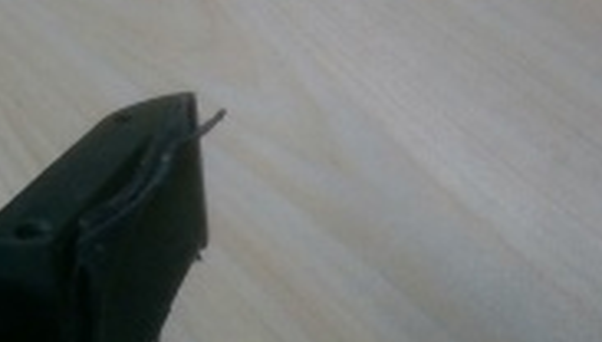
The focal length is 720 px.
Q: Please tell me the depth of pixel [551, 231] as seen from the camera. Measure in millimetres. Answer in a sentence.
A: From the look of it, pixel [551, 231] is 136 millimetres from the camera.
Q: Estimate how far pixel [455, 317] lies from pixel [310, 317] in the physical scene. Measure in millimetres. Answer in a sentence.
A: As the crow flies, pixel [310, 317] to pixel [455, 317] is 28 millimetres.
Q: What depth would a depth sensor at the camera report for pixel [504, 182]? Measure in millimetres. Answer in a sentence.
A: From the look of it, pixel [504, 182] is 142 millimetres from the camera.
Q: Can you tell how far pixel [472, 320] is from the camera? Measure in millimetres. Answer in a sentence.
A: Pixel [472, 320] has a depth from the camera of 133 millimetres.
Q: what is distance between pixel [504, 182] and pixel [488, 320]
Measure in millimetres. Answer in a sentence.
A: As the crow flies, pixel [504, 182] to pixel [488, 320] is 28 millimetres.
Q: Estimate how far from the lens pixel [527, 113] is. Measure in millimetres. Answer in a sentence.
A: In camera coordinates, pixel [527, 113] has a depth of 147 millimetres.
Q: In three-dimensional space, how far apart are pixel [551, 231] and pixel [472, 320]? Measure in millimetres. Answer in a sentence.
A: Pixel [551, 231] and pixel [472, 320] are 23 millimetres apart.
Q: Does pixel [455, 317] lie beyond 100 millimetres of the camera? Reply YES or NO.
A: YES
